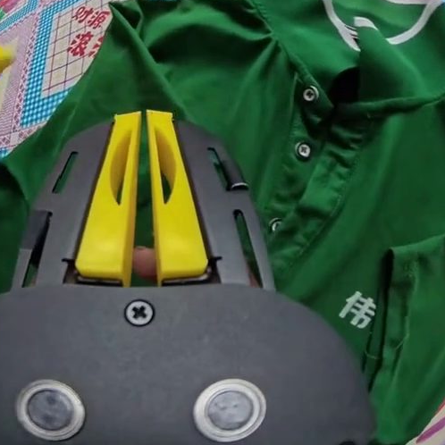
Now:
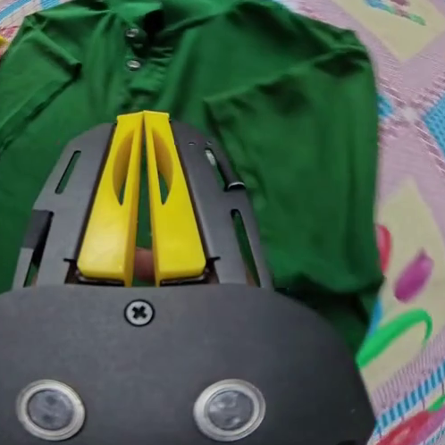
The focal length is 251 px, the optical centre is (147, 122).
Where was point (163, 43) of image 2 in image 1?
[349, 124]
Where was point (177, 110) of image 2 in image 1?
[354, 254]
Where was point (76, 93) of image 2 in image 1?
hidden
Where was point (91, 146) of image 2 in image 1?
moved
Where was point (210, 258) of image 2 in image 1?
on the gripper
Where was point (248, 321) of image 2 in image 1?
on the gripper
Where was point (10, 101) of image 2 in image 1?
hidden
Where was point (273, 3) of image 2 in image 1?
out of view
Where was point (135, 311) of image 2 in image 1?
on the gripper
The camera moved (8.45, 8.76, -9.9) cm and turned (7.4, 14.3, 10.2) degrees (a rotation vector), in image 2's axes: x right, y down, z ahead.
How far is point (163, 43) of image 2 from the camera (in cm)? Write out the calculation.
Match in image 1: (349, 124)
Lens distortion: too large to triangulate
Depth ≈ 27.2 cm
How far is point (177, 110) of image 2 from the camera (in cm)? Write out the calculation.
Match in image 1: (354, 254)
Lens distortion: too large to triangulate
Depth ≈ 23.4 cm
